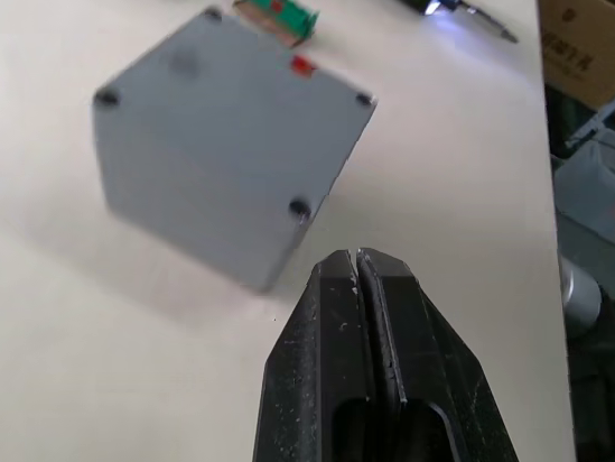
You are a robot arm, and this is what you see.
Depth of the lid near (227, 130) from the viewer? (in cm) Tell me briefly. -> The estimated depth of the lid near (227, 130) from the camera is 14.5cm.
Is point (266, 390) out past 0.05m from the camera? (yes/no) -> yes
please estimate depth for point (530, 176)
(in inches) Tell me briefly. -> Measured from the camera, point (530, 176) is 11.0in away.
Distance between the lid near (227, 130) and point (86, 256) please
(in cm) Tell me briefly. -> Measured in 3D, the distance from the lid near (227, 130) to point (86, 256) is 7.3cm.
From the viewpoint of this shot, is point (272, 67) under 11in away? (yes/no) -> yes
